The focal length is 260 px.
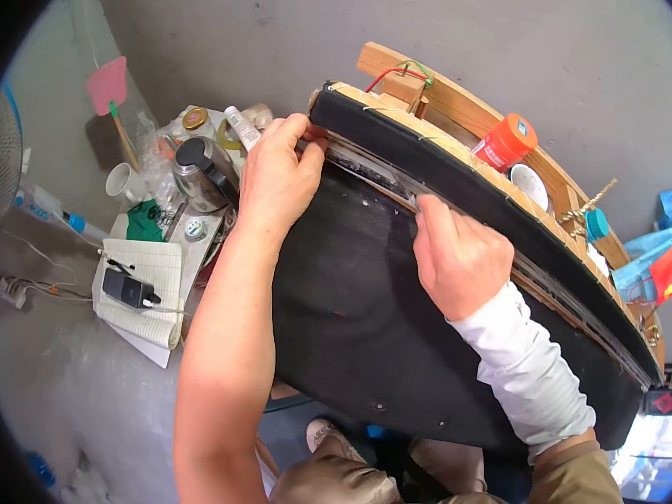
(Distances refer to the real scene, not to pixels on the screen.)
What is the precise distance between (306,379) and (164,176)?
501mm

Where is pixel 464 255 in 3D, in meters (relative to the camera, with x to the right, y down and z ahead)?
(0.095, 0.003, 0.175)

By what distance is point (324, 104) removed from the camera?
0.671ft

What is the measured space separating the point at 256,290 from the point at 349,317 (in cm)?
9.1

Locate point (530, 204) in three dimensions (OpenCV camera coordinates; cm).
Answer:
(18.3, -4.5, 19.1)

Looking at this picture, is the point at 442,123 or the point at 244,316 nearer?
the point at 244,316

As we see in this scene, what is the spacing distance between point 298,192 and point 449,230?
0.127 m

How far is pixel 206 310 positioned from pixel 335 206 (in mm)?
160

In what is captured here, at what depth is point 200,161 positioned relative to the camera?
0.370 m

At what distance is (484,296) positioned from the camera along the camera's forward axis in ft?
0.605

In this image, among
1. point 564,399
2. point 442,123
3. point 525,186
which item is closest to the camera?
point 564,399

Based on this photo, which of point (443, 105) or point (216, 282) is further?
point (443, 105)

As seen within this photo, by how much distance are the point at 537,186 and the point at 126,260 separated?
768 millimetres

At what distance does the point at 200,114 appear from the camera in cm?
39.7

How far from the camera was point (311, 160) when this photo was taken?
0.226m

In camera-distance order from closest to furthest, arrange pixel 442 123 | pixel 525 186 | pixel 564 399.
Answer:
1. pixel 564 399
2. pixel 525 186
3. pixel 442 123

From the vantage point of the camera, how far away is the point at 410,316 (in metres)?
0.242

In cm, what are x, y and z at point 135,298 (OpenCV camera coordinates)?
(-39.3, 9.1, 38.2)

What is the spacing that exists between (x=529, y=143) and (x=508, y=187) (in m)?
0.075

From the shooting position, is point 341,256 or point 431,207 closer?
point 431,207

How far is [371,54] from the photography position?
10.36 inches

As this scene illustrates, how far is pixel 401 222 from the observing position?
0.873ft

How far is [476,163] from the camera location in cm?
19.5
